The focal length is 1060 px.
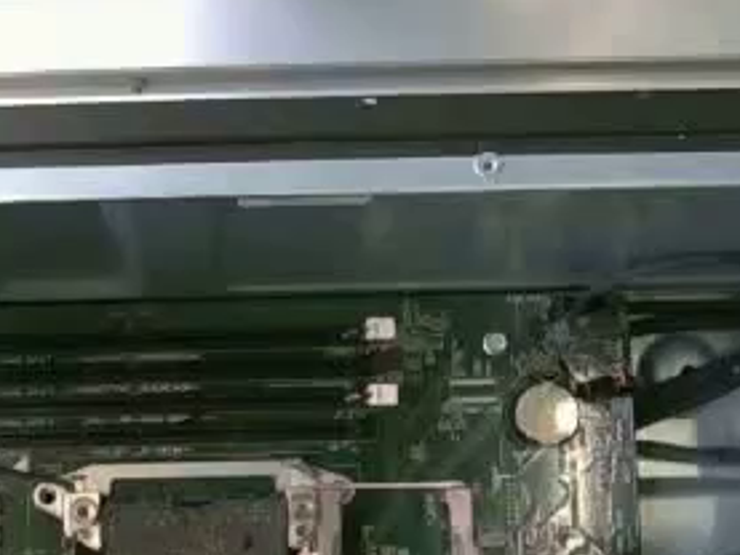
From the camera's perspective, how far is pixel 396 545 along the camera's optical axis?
33.9cm

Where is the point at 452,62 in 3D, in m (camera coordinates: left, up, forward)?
(-0.028, 0.075, 0.399)

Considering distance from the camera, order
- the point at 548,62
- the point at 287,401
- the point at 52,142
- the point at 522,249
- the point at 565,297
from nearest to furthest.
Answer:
the point at 52,142 → the point at 522,249 → the point at 287,401 → the point at 565,297 → the point at 548,62

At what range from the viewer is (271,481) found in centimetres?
33.4

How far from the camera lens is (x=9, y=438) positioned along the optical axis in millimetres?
325

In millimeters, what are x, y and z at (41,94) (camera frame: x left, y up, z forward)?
(117, 66, 376)

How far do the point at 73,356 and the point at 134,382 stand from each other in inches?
0.86

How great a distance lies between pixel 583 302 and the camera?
35.3 cm

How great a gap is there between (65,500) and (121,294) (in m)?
0.07

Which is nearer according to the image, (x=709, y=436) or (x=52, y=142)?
(x=52, y=142)

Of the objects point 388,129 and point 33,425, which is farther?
point 33,425

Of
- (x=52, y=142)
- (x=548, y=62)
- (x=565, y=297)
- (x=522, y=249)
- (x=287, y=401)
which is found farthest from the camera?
(x=548, y=62)

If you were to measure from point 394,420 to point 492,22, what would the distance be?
0.15 meters

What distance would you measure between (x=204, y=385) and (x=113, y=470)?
0.04 meters

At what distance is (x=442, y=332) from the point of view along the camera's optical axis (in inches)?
13.98

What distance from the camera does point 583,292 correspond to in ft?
1.16

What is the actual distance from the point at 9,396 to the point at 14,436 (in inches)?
0.52

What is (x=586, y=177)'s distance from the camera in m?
0.21

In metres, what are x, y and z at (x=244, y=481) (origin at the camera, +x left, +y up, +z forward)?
(0.040, -0.065, 0.333)

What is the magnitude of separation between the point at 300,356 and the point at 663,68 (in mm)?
170

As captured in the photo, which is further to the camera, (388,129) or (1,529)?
(1,529)

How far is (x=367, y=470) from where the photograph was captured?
34.2 cm

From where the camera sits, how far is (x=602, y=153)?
0.698ft
